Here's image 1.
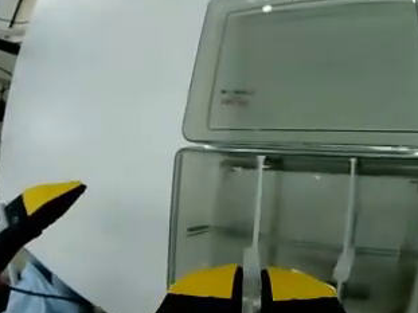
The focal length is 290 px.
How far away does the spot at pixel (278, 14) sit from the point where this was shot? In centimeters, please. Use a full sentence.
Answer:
From the viewpoint of this photo, the spot at pixel (278, 14) is 17.4 cm away.
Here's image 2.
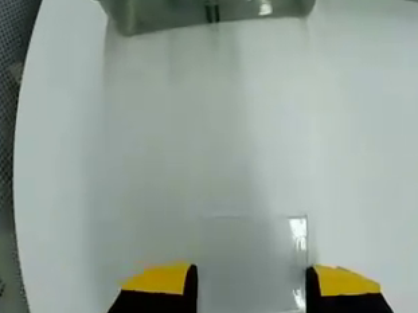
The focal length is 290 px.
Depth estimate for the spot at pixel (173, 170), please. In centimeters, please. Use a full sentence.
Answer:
The distance from the camera to the spot at pixel (173, 170) is 13.4 cm.
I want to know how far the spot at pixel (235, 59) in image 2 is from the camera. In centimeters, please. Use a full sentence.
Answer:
The spot at pixel (235, 59) in image 2 lies at roughly 14.0 cm from the camera.
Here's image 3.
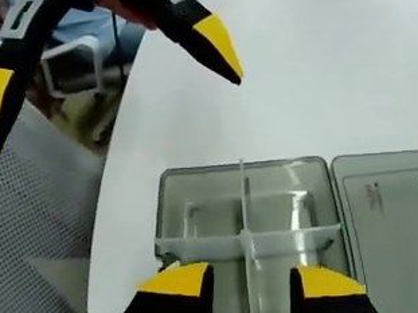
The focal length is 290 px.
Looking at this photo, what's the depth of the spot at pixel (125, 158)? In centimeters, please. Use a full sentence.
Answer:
The spot at pixel (125, 158) lies at roughly 27.1 cm from the camera.
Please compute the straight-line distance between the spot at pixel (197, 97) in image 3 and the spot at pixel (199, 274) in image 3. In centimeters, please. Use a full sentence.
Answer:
As the crow flies, the spot at pixel (197, 97) in image 3 to the spot at pixel (199, 274) in image 3 is 22.5 cm.
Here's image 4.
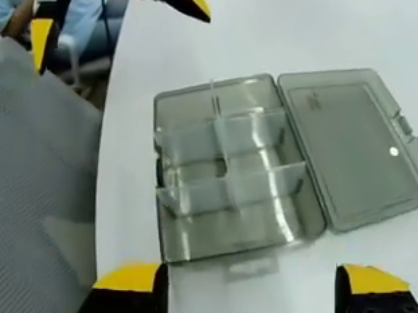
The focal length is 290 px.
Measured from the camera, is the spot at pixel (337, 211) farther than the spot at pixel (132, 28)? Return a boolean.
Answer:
False
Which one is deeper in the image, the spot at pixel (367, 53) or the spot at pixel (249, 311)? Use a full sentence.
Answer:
When the spot at pixel (249, 311) and the spot at pixel (367, 53) are compared by camera distance, the farther is the spot at pixel (367, 53).
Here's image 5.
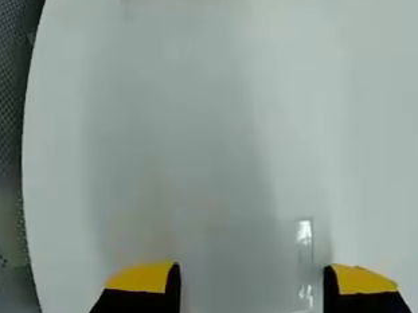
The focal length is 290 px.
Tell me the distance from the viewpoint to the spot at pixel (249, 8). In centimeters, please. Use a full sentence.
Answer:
In camera coordinates, the spot at pixel (249, 8) has a depth of 13.9 cm.
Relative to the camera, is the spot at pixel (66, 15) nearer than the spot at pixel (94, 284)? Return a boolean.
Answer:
False
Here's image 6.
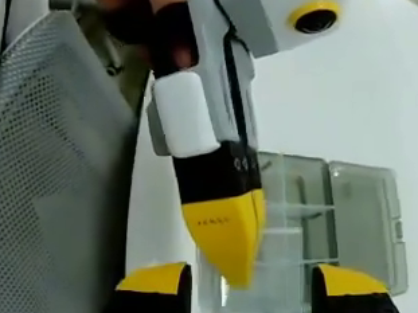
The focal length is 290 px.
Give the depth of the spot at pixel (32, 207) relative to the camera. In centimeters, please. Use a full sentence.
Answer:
The scene depth at the spot at pixel (32, 207) is 18.4 cm.
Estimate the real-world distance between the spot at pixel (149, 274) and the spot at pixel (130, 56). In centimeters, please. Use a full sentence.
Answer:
The spot at pixel (149, 274) and the spot at pixel (130, 56) are 125.2 cm apart.
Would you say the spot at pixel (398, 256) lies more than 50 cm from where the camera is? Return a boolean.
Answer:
False
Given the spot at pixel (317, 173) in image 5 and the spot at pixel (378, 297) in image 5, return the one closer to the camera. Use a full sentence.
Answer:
Between the spot at pixel (317, 173) in image 5 and the spot at pixel (378, 297) in image 5, the lens is nearest to the spot at pixel (378, 297) in image 5.
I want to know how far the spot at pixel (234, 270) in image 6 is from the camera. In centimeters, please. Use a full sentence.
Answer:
The camera's distance to the spot at pixel (234, 270) in image 6 comes out to 12.0 cm.
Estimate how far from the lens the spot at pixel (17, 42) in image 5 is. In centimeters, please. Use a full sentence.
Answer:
The spot at pixel (17, 42) in image 5 is at a depth of 16.2 cm.
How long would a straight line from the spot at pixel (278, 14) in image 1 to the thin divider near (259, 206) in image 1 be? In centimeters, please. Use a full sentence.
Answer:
The segment joining the spot at pixel (278, 14) in image 1 and the thin divider near (259, 206) in image 1 has a length of 13.5 cm.
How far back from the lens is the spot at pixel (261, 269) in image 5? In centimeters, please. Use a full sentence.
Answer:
Along the camera's viewing axis, the spot at pixel (261, 269) in image 5 is 12.1 cm out.
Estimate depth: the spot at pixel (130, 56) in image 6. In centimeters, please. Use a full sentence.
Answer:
The camera is separated from the spot at pixel (130, 56) in image 6 by 119.6 cm.
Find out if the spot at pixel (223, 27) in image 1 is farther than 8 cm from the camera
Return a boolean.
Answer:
True
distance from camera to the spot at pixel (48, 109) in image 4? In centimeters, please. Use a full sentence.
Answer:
The scene depth at the spot at pixel (48, 109) in image 4 is 26.9 cm.
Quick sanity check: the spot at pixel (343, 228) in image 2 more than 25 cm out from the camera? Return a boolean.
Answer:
False
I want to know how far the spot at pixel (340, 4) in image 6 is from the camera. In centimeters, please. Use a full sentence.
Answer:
The camera is separated from the spot at pixel (340, 4) in image 6 by 11.0 cm.
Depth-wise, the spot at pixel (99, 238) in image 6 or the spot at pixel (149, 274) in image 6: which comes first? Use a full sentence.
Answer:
Weighing the spot at pixel (99, 238) in image 6 against the spot at pixel (149, 274) in image 6 for camera distance, the nearer is the spot at pixel (149, 274) in image 6.
